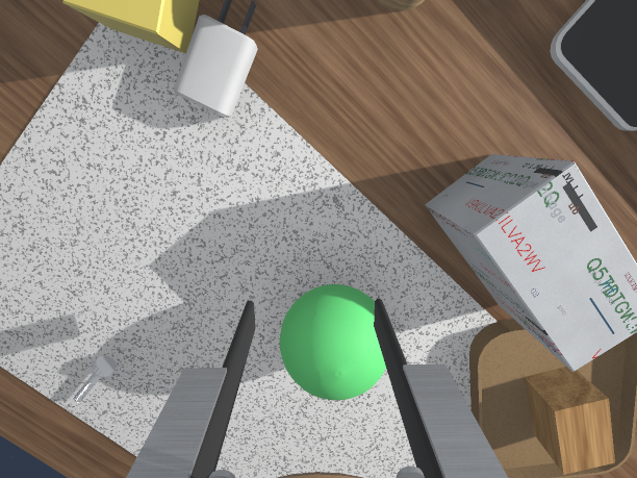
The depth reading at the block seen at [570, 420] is 23.5 cm.
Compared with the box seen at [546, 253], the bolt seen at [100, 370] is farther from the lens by 8.4 cm.
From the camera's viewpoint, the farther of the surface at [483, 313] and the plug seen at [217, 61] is the surface at [483, 313].
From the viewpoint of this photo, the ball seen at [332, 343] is 19.2 cm away.
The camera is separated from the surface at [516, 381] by 26.8 cm.
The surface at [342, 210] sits 23.8 cm from the camera.
